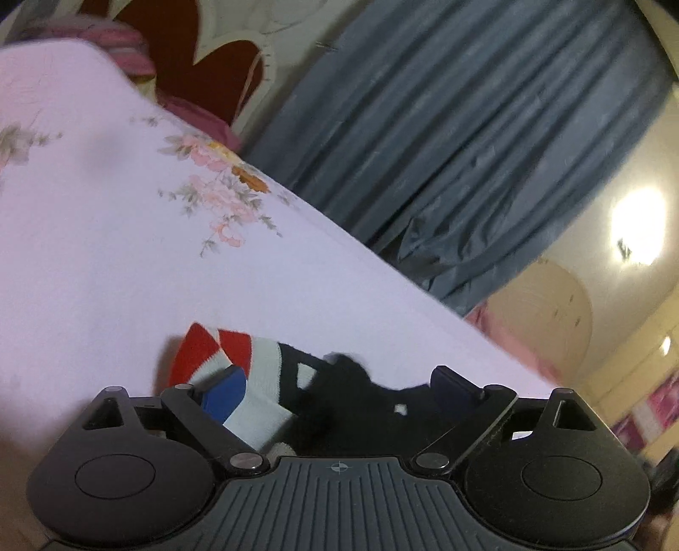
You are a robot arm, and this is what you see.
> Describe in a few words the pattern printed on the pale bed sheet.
Sprays of pink and orange flowers
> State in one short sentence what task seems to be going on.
The gripper seems to be handling a piece of cloth on a bed.
> At what distance from the camera does the spot at pixel (285, 380) appear? Measure in mm. Roughly is fine.
Looks like 158 mm.
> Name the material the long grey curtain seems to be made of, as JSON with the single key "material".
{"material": "fabric"}
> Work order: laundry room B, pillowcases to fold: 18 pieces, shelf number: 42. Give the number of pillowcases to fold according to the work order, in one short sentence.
The work order lists 18 pillowcases to fold.
> What's the distance from my viewpoint to the floral bed sheet at (127, 254)? Measure in mm. Roughly is fine.
It's about 153 mm away.
> If I'm looking through this camera, how far away is the spot at pixel (515, 163)? Measure in mm. Roughly is fine.
Around 1218 mm.
